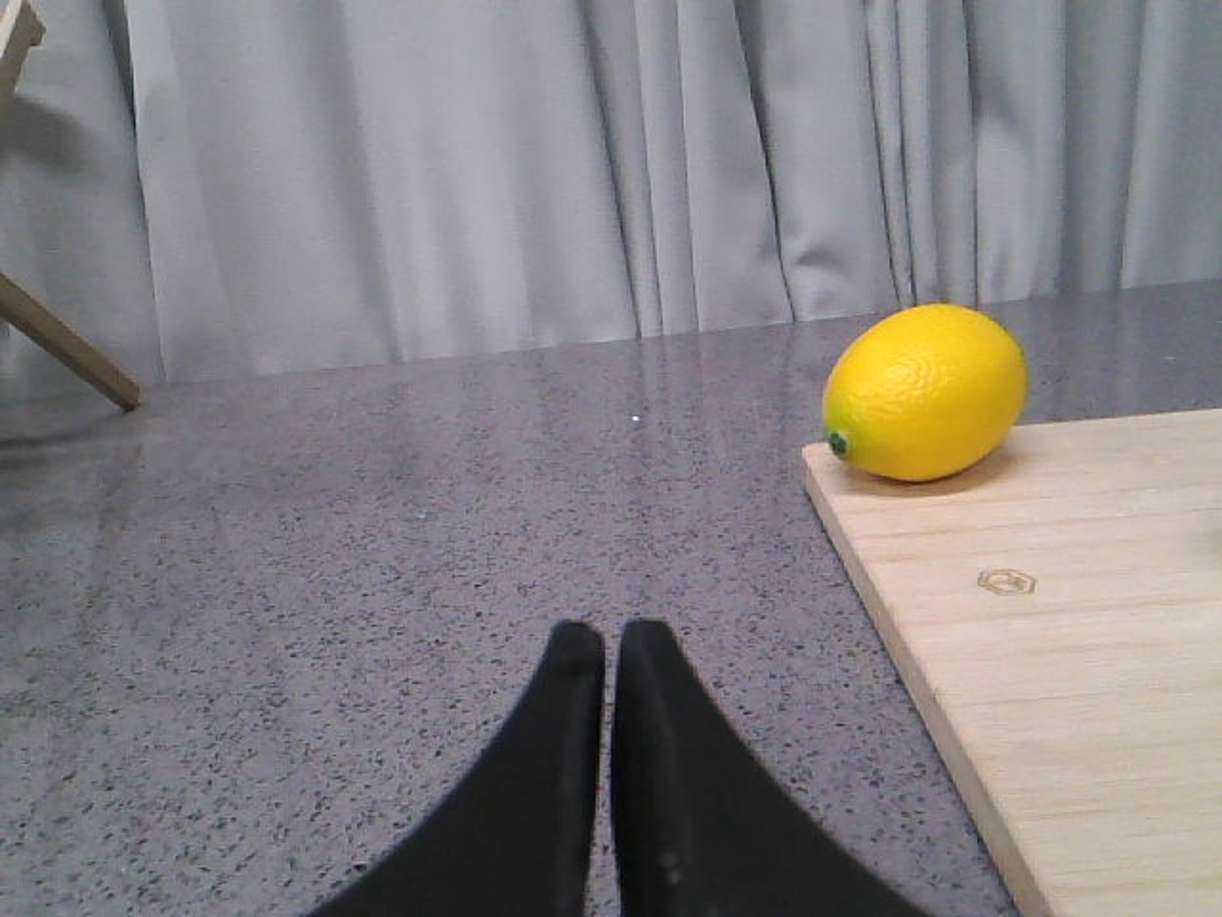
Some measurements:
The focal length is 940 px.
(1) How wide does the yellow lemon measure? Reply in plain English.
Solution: A gripper closing on the yellow lemon needs an opening of about 3.0 inches.
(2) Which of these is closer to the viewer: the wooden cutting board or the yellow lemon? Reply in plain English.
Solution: Depth-wise, of the wooden cutting board and the yellow lemon, the nearer is the wooden cutting board.
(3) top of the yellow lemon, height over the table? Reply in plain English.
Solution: The top of the yellow lemon is 3.3 inches above the table.
